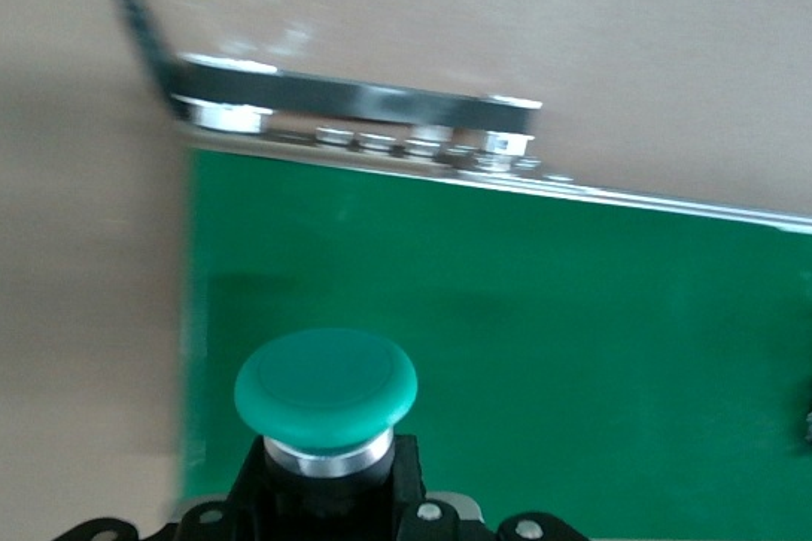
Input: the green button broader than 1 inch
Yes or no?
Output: yes
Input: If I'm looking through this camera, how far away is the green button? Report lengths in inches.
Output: The camera is 4.9 inches from the green button.
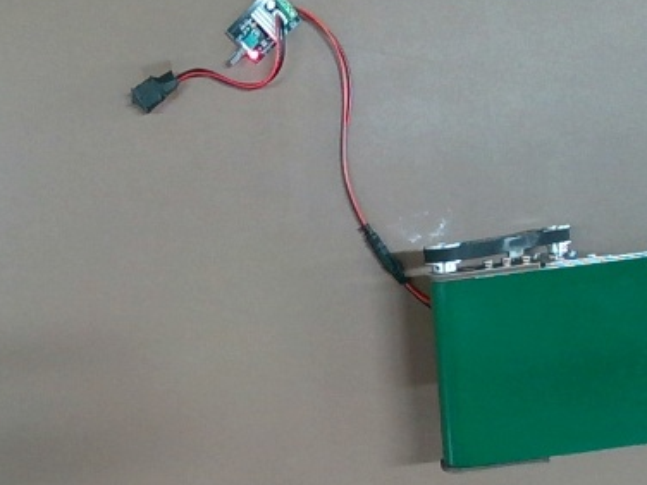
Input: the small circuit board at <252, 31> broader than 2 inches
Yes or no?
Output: no
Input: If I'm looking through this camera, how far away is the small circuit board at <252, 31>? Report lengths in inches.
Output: The camera is 20.6 inches from the small circuit board at <252, 31>.
